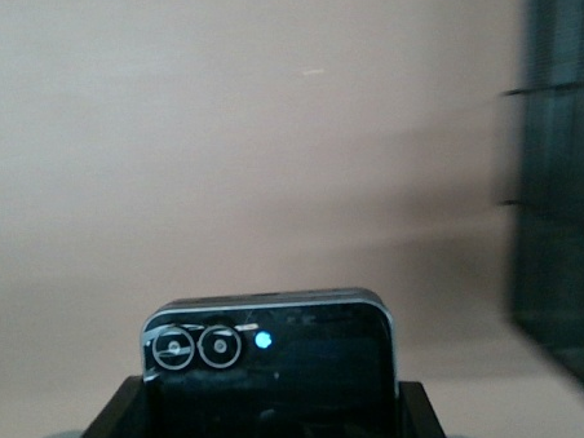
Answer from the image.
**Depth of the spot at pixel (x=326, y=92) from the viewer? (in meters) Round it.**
Roughly 0.39 m.

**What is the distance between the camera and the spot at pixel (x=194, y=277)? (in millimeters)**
Roughly 414 mm.

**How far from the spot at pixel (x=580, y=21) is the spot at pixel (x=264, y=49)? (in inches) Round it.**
Roughly 9 in.

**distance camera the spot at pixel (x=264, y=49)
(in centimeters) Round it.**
Roughly 38 cm.

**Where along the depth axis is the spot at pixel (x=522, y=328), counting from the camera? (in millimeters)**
Roughly 403 mm.

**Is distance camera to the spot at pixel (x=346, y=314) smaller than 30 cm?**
Yep.

